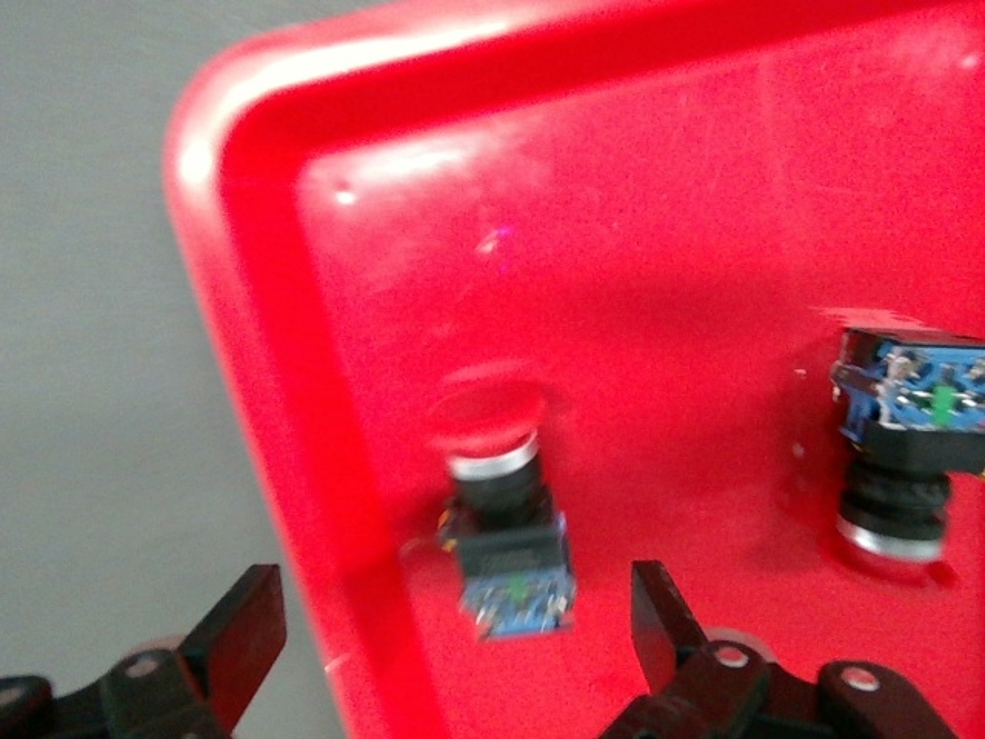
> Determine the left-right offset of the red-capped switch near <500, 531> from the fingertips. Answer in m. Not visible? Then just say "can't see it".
right by 0.011 m
